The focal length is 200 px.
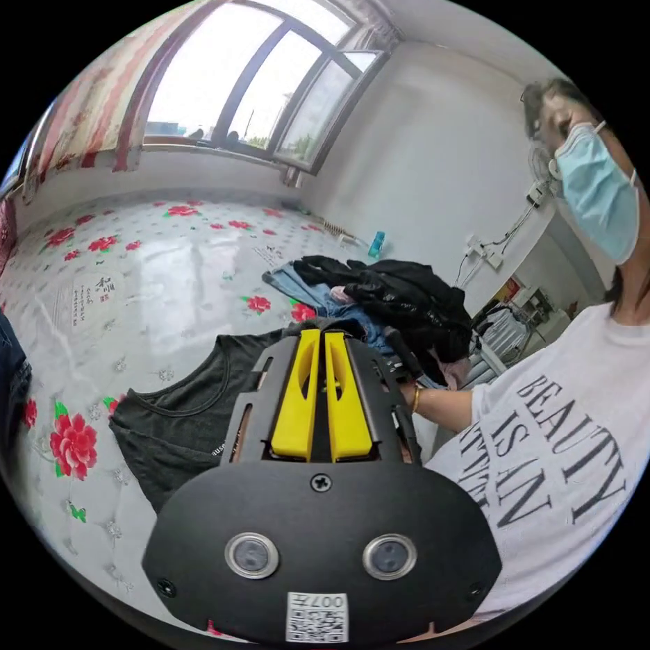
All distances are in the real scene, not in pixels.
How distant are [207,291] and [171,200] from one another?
3.419 ft

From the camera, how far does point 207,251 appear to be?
2.225ft

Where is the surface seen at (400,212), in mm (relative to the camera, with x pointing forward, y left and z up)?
(1442, -640, 964)

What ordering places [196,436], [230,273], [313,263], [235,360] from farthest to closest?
[313,263] → [230,273] → [235,360] → [196,436]

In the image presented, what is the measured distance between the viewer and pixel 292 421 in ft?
0.222

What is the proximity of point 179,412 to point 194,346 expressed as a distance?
164 millimetres

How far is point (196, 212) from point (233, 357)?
1.036m

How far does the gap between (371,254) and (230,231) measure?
46.02 inches

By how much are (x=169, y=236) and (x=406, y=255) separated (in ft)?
5.518

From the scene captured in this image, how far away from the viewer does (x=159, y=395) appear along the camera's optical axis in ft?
0.924

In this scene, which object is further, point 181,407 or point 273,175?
point 273,175

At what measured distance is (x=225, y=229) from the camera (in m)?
0.876

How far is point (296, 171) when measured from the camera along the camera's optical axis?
1449 millimetres

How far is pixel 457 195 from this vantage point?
111.7 cm

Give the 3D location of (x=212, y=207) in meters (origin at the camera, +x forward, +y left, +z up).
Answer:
(1.037, 0.741, 0.785)

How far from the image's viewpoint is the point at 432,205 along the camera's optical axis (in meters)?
1.267

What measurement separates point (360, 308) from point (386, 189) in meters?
1.362

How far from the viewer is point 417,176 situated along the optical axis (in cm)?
122.3

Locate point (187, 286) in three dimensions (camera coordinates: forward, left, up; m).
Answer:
(0.511, 0.423, 0.122)

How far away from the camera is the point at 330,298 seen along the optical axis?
2.469 ft

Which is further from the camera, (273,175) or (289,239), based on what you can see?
(273,175)

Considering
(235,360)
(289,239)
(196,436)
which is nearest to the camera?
(196,436)
